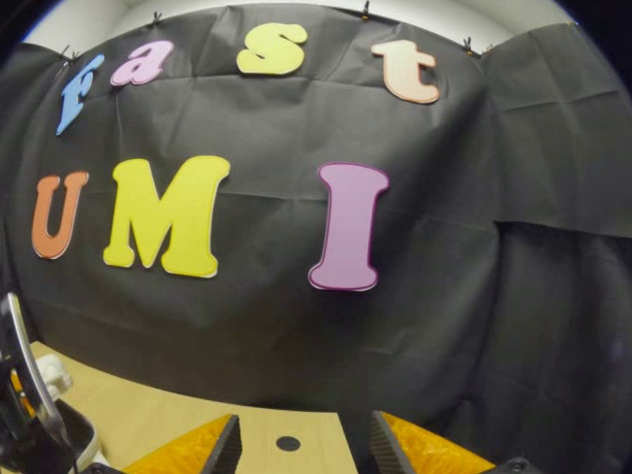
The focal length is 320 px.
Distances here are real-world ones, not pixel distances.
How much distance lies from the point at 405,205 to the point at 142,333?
76.3 cm

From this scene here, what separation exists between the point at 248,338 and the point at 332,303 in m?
0.224

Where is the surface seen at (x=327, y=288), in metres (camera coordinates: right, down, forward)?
(0.027, 0.132, 0.726)

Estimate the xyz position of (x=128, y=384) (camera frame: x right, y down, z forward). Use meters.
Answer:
(-0.531, 0.435, 0.684)

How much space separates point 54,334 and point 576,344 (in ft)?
4.752

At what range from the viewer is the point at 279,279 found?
2.336 feet

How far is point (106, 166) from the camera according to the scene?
75.1 cm

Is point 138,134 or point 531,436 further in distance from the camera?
point 138,134

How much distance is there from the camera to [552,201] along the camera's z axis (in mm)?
651

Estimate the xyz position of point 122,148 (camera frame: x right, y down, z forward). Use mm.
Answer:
(-526, -316, 751)

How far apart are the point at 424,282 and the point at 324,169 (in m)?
0.397

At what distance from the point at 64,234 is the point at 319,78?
864 millimetres

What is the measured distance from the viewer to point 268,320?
712 millimetres

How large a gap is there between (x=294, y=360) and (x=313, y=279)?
23.2cm

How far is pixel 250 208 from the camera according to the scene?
0.726 metres

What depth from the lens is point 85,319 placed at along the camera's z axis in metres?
0.699

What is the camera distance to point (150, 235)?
714 millimetres

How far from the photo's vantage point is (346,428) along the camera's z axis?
720mm

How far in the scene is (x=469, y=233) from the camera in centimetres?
79.4
